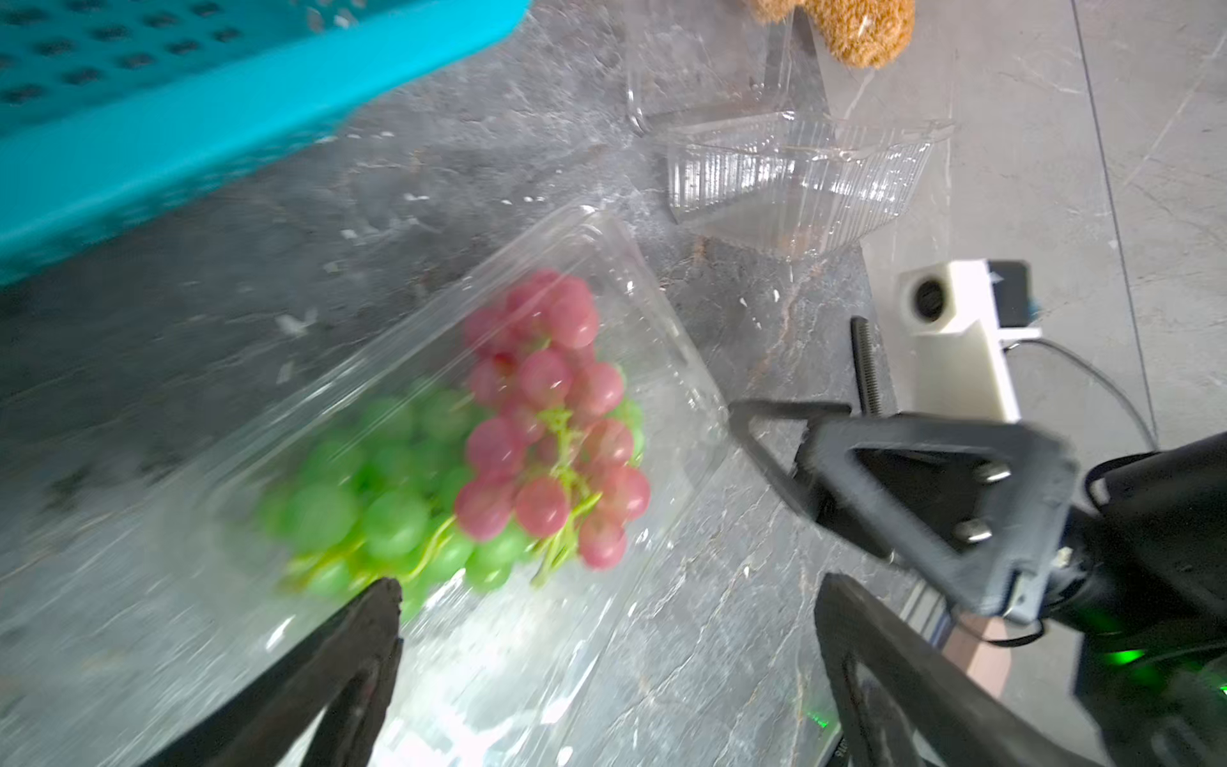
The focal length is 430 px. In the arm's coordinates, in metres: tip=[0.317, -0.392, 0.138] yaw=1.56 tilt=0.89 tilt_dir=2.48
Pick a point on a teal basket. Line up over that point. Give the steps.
Teal basket: at (155, 97)
Spot straight below the gripper: (501, 558)
Error right in the picture ≈ -0.087 m
Error up in the picture ≈ 0.088 m
Picture right, in the arm's axes = (cos(yaw), sin(yaw)) = (cos(1.56), sin(1.56)) = (0.011, 1.000)
Picture up, in the arm's axes = (-sin(yaw), cos(yaw)) = (-1.000, 0.011)
Move = error right × picture right + error up × picture up = -0.087 × (0.011, 1.000) + 0.088 × (-1.000, 0.011) = (-0.089, -0.086) m
New position = tip + move = (0.317, -0.392) + (-0.089, -0.086) = (0.228, -0.478) m
Distance to move = √((-0.089)² + (-0.086)²) = 0.124 m
Already lined up (within 0.02 m)? 0.124 ≥ 0.02, so no
